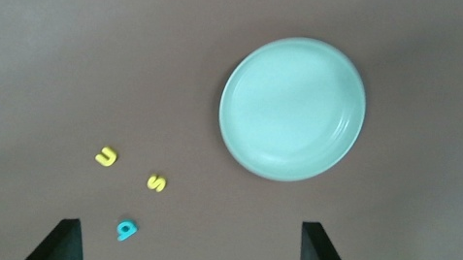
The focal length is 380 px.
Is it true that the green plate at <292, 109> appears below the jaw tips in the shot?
No
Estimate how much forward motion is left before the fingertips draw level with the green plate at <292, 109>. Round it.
About 36 cm
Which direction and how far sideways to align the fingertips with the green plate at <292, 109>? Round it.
12 cm to the right
